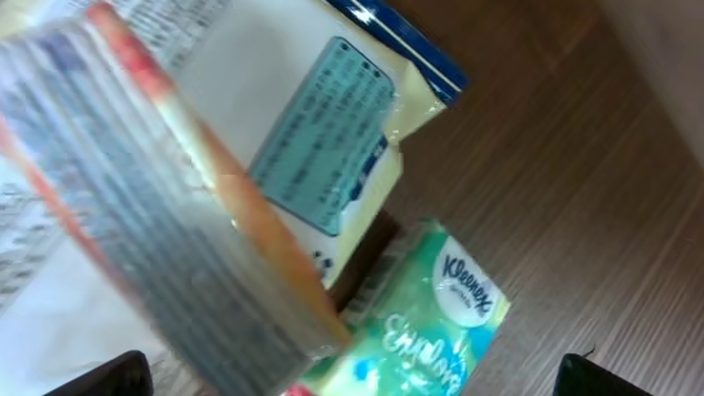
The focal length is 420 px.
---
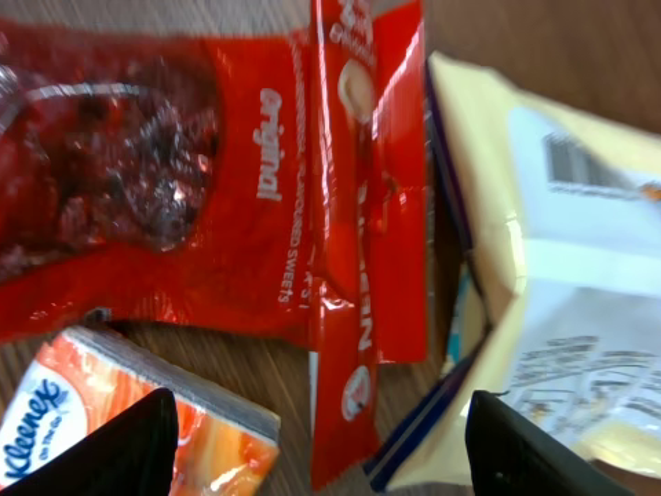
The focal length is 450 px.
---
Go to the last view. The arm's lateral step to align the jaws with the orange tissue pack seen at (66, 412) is 3 inches to the left.
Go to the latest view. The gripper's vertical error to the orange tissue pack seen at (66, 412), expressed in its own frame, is 1 inch down.
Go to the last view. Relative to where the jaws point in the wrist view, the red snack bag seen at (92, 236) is 1 inch up.
